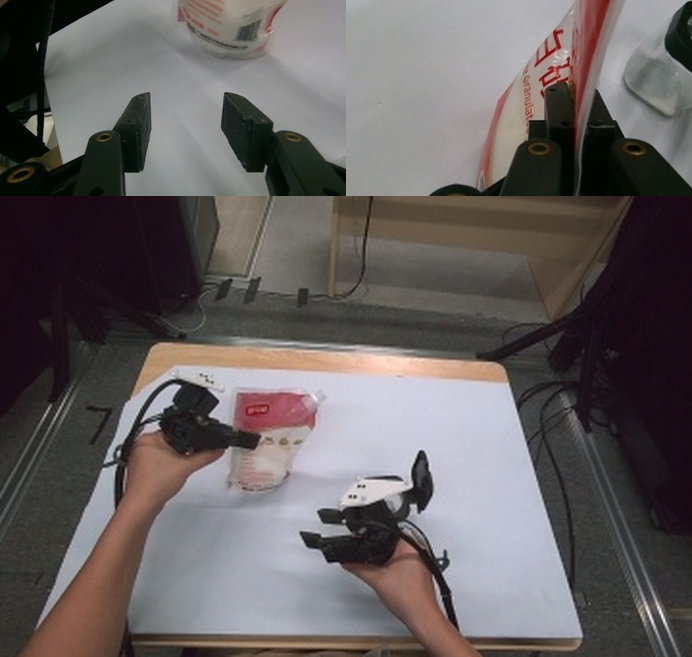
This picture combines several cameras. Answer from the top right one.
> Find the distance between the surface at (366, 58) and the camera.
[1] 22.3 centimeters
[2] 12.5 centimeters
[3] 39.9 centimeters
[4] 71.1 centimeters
[1]
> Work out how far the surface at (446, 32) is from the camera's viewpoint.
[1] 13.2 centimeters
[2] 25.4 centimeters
[2]
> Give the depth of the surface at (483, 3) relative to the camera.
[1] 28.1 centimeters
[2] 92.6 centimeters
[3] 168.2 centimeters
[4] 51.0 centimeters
[1]
